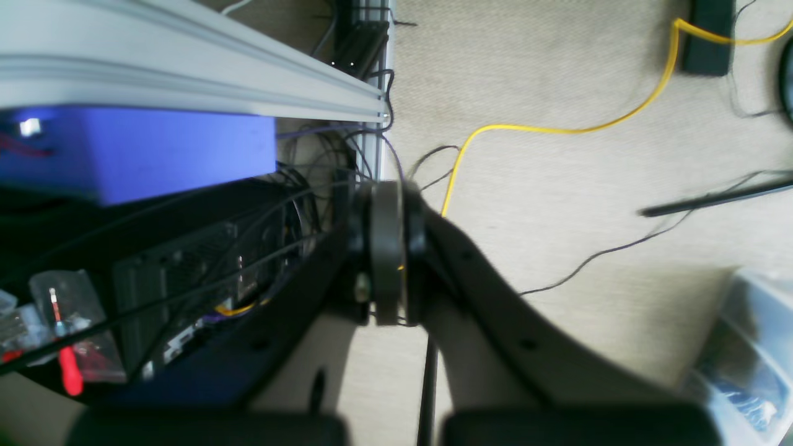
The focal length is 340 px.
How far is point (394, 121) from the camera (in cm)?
71.2
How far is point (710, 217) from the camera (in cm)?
67.4
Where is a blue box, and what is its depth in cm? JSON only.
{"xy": [125, 153], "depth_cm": 14.5}
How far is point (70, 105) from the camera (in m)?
0.133
